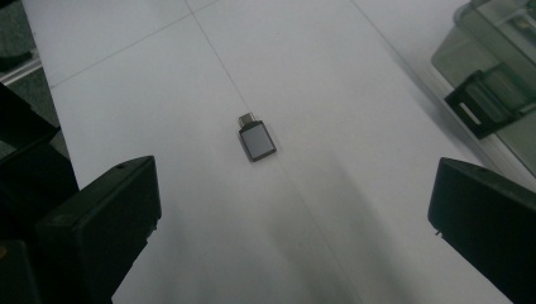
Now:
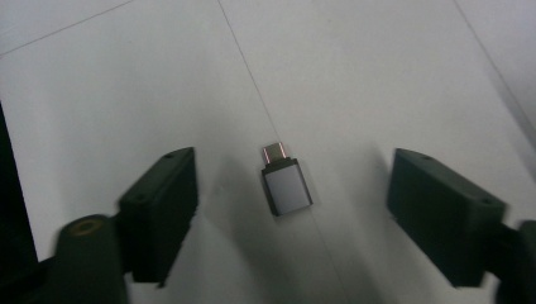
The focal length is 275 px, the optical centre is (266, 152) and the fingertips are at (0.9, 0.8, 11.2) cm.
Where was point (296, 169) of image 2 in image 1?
[262, 127]
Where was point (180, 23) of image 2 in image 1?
[177, 48]
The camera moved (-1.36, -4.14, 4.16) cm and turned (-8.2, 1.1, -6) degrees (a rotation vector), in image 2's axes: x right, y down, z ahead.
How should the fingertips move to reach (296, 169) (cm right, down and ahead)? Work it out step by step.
Same point in image 1: (262, 127)
Lens distortion: small
Corrected for the turn = (262, 127) rotated by (8.2, -1.1, 6) degrees = (261, 86)
Shift in y = 86 - 169 = -83 px
Pixels from centre = 86 - 152 = -66 px
Depth = (focal length * move down - pixels from centre * move ahead) / shift = (275 * (-4.14) - (-66) * 4.16) / (-83) = (-1138.5 - (-274.56)) / (-83) = -863.94 / (-83) = 10.4 cm
Right of the camera = (x - centre x) * depth / focal length = (296 - 266) * 10.4 / 275 = 1.1 cm
Down from the camera = (y - centre y) * depth / focal length = (169 - 152) * 10.4 / 275 = 0.6 cm
Offset = (right, down, depth) - fingertips = (1.1, 0.6, 10.4) - (0.9, 0.8, 11.2) = (0.2, -0.2, -0.8) cm
Between the fingers? yes
